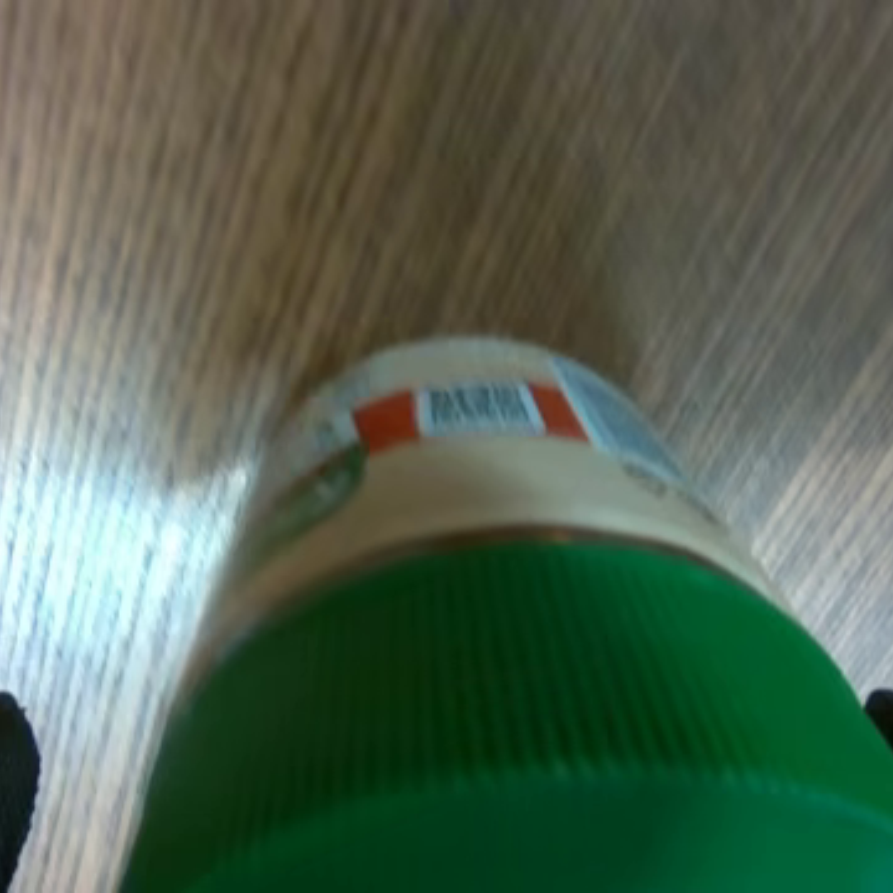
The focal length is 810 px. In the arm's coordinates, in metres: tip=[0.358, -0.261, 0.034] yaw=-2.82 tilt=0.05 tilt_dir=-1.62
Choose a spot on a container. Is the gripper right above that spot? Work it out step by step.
Container: at (517, 698)
Going straight down, the gripper lands at: (441, 544)
Error right in the picture ≈ 0.004 m
Error up in the picture ≈ 0.032 m, after correcting for the viewing angle (in raw pixels, the point is below the landing spot)
Picture right, in the arm's axes = (cos(yaw), sin(yaw)) = (cos(-2.82), sin(-2.82)) = (-0.949, -0.316)
Picture up, in the arm's axes = (-sin(yaw), cos(yaw)) = (0.316, -0.949)
Move = error right * picture right + error up * picture up = 0.004 * (-0.949, -0.316) + 0.032 * (0.316, -0.949) = (0.006, -0.032) m
New position = tip + move = (0.358, -0.261) + (0.006, -0.032) = (0.364, -0.293) m
Distance to move = sqrt(0.006^2 + (-0.032)^2) = 0.033 m
Lined up (within 0.02 m)? 0.033 >= 0.02, so no
